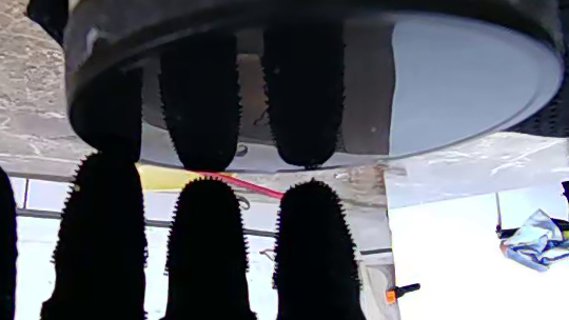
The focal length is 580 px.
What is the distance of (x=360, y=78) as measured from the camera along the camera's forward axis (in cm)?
9.2

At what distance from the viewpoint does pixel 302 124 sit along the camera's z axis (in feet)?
0.330

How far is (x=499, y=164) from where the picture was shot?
65.6 cm

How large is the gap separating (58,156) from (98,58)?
1.421 ft

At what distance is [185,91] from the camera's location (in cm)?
9.0

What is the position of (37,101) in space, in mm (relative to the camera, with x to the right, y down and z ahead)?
(-155, -37, 348)

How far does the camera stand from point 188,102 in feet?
0.308

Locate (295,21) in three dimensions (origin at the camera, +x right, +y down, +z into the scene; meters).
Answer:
(0.001, -0.018, 0.077)

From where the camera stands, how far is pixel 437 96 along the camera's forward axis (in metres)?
0.099

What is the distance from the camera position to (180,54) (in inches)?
3.21

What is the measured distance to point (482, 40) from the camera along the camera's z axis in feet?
0.270

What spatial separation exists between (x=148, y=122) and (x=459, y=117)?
0.055m

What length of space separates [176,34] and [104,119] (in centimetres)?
3.0

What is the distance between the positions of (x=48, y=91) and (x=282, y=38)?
29.2cm

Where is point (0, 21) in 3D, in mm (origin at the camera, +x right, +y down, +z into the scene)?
(-128, -63, 251)

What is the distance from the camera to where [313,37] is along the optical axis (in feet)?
0.261
